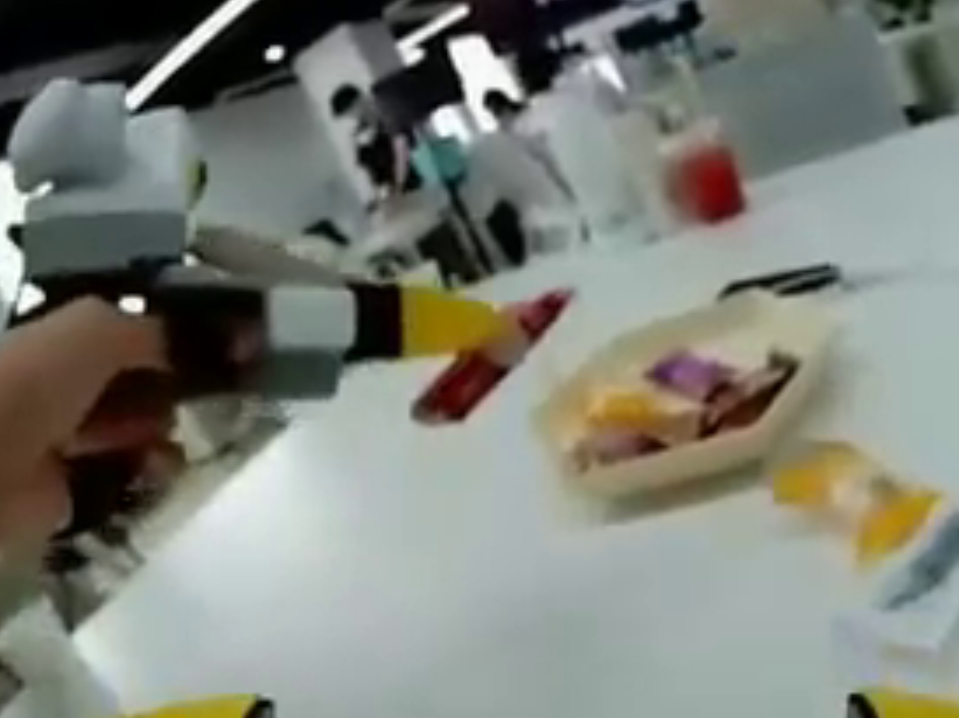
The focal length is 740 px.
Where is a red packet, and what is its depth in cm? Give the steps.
Position in the image: (474, 373)
Endpoints: (427, 421), (556, 292)
Span in pixels = sqrt((556 - 427)^2 + (421 - 292)^2) = 182 px
Physical span: about 7.8 cm
Distance = focal length * physical span / span in pixels = 740 * 7.8 / 182 = 31.7 cm
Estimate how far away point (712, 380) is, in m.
0.476
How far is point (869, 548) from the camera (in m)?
0.283
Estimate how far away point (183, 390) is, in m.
0.240
